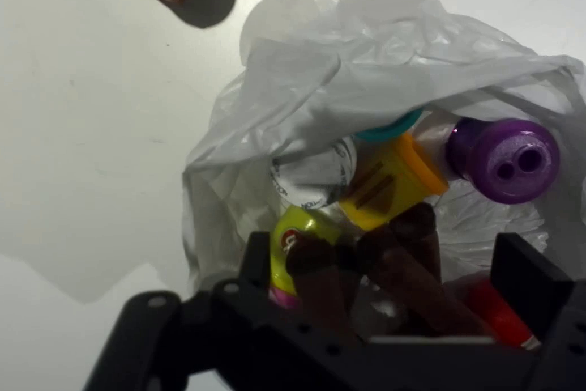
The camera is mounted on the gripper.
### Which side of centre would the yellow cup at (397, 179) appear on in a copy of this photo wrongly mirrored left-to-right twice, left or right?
right

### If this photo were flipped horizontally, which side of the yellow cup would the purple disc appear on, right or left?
left

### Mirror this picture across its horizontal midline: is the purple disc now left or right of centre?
right

